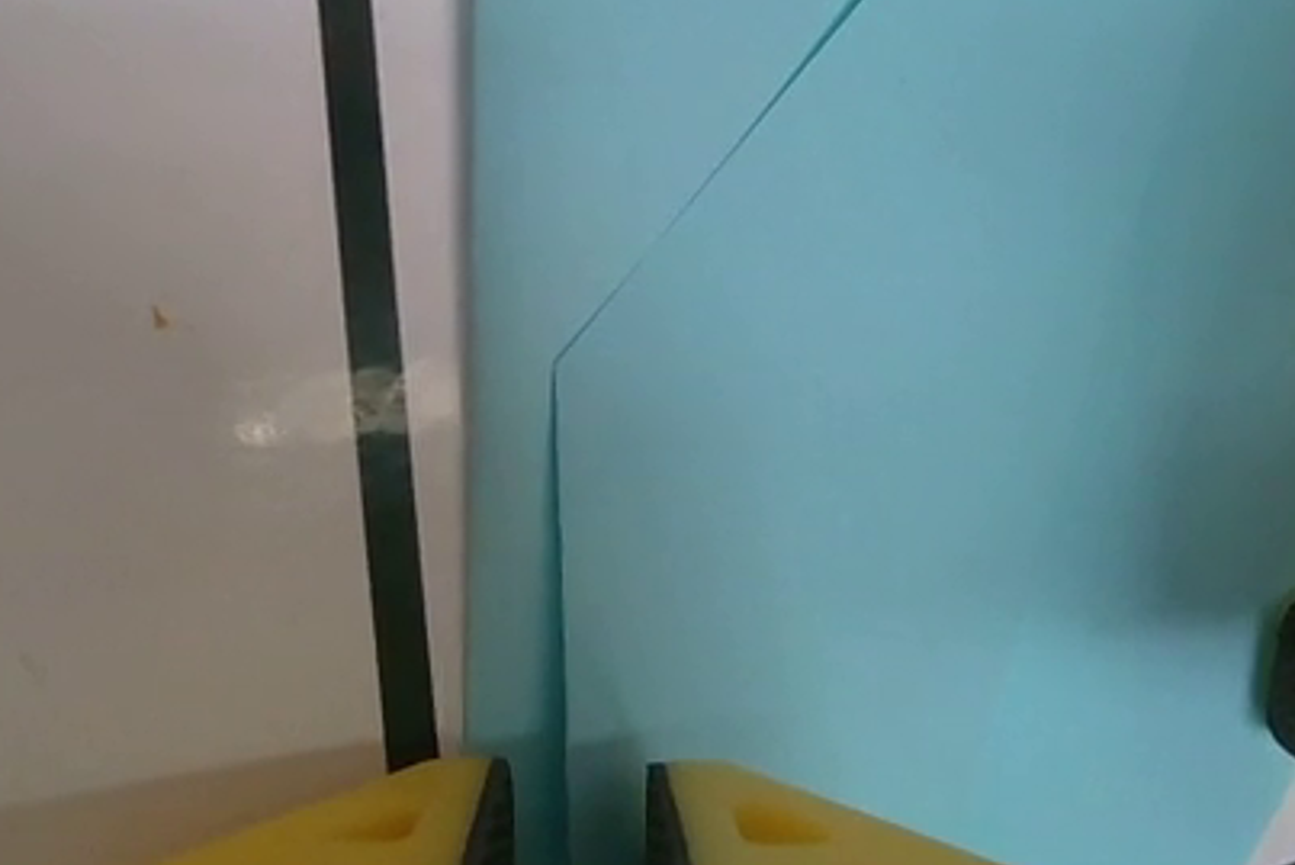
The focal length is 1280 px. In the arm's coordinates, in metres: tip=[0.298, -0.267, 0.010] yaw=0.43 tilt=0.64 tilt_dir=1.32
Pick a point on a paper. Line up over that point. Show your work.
Paper: at (923, 377)
Where the gripper would land: (561, 803)
Error right in the picture ≈ 0.034 m
Error up in the picture ≈ 0.033 m
Picture right, in the arm's axes = (cos(yaw), sin(yaw)) = (cos(0.43), sin(0.43)) = (0.909, 0.417)
Picture up, in the arm's axes = (-sin(yaw), cos(yaw)) = (-0.417, 0.909)
Move = error right * picture right + error up * picture up = 0.034 * (0.909, 0.417) + 0.033 * (-0.417, 0.909) = (0.017, 0.044) m
New position = tip + move = (0.298, -0.267) + (0.017, 0.044) = (0.315, -0.223) m
Distance to move = sqrt(0.017^2 + 0.044^2) = 0.047 m
Lined up before moving (within 0.02 m)? 0.047 >= 0.02, so no
